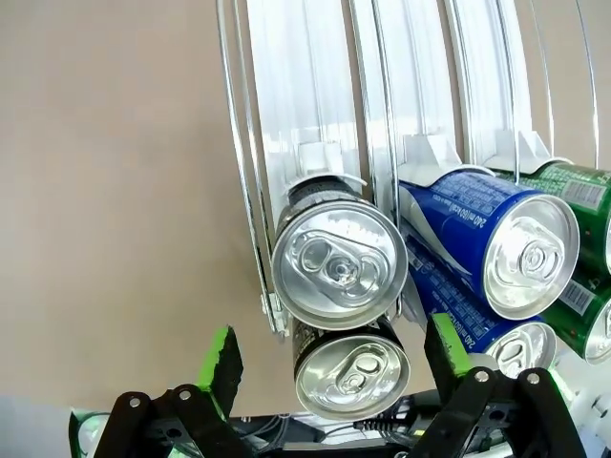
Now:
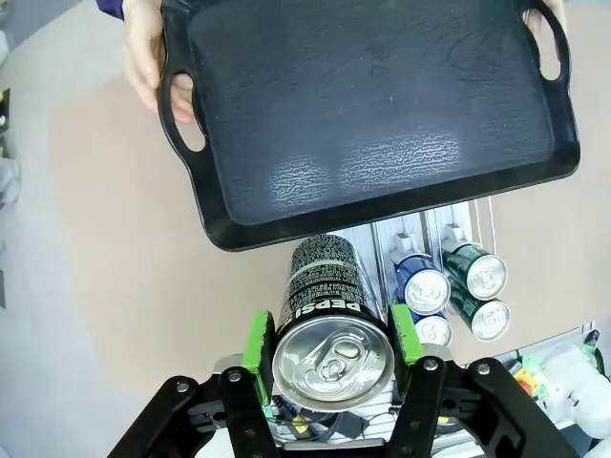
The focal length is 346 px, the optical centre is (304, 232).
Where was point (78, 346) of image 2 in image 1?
out of view
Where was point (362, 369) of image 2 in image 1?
moved
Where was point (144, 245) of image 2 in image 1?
out of view
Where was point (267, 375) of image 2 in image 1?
on the gripper
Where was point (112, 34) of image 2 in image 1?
out of view
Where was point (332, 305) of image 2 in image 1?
moved
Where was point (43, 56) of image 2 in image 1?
out of view
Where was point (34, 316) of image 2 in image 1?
out of view
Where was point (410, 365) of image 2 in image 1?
on the gripper
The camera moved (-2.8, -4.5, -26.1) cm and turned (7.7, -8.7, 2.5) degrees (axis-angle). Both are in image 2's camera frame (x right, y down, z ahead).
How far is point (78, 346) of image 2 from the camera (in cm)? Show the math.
Same point in image 1: out of view, so can't triangulate
Depth ~ 158.3 cm
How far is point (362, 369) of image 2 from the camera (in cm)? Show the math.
Same point in image 1: it moved, so can't triangulate
Depth ~ 12.8 cm
